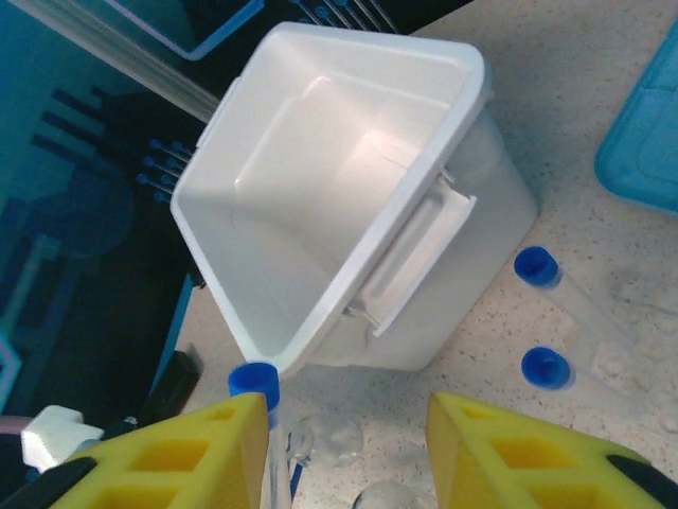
<question>Relative to where the hand is now, is the blue plastic lid seen at <535, 265> left or right?</question>
<answer>Right</answer>
<question>How far forward must the end effector still travel before its fingertips draw level with the blue plastic lid seen at <535, 265> (cm)? A rough figure will do. Say it as you would aloud.</question>
<answer>Nine centimetres</answer>
